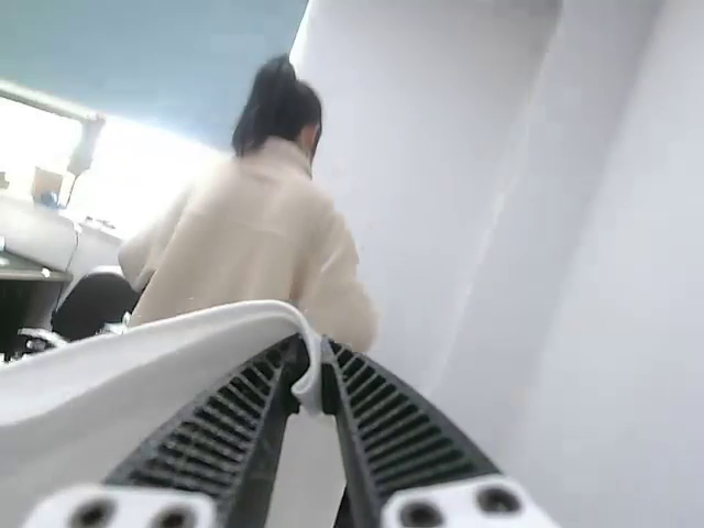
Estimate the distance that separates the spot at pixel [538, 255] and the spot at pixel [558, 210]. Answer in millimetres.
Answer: About 151 millimetres.
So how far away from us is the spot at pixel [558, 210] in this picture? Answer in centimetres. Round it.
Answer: Looks like 156 centimetres.
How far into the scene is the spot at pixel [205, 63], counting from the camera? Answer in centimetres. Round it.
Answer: That's 233 centimetres.
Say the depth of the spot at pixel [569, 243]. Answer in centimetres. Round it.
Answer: About 149 centimetres.
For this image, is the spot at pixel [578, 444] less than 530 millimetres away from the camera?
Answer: no
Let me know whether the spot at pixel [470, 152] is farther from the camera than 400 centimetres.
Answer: no
